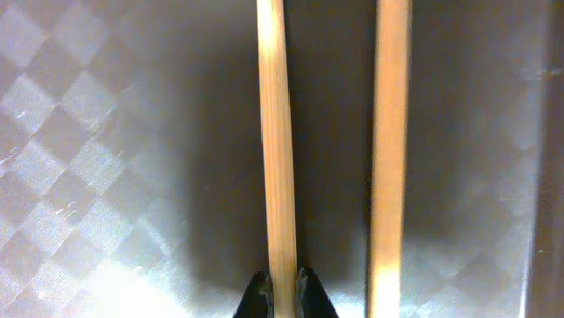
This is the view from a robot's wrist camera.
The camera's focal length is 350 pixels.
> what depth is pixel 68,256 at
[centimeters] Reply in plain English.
From the lens, pixel 68,256 is about 10.3 cm away.
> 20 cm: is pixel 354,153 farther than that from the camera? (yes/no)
No
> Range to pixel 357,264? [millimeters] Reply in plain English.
Seen from the camera, pixel 357,264 lies at a depth of 97 mm.
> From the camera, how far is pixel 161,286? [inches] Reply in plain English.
Pixel 161,286 has a depth from the camera of 4.0 in.
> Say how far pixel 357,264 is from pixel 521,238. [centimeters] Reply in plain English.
The estimated distance from pixel 521,238 to pixel 357,264 is 4.5 cm.
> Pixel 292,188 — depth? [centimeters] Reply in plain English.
From where the picture was taken, pixel 292,188 is about 9.4 cm away.
